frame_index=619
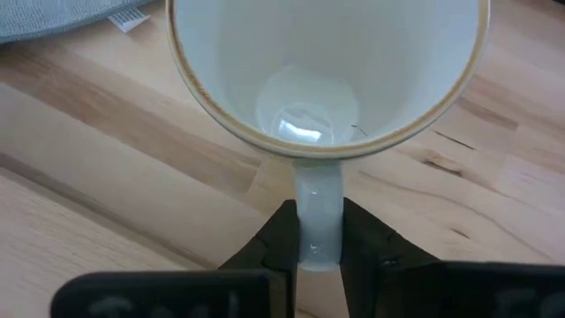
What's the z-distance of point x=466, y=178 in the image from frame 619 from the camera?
18.9 cm
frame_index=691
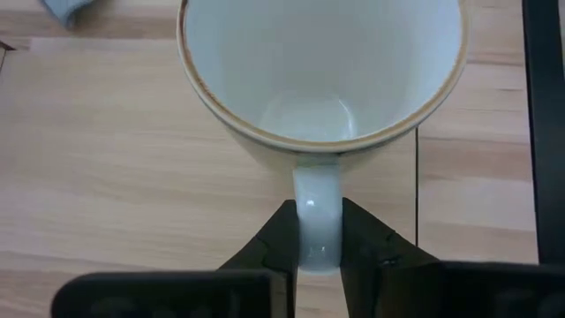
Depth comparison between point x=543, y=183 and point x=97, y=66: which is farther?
Point x=97, y=66
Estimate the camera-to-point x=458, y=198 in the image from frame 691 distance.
25.9 cm
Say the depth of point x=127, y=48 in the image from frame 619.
21.1 cm
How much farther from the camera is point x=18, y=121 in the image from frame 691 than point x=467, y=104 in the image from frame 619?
9.0 cm
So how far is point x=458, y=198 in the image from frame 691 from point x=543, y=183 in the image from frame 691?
7.2 cm
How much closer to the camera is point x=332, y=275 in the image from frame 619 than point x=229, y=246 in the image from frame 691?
6.7 cm
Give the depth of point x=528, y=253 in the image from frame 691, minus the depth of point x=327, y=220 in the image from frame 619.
15.3 cm
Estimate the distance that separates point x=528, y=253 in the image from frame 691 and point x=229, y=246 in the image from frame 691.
25.8 cm
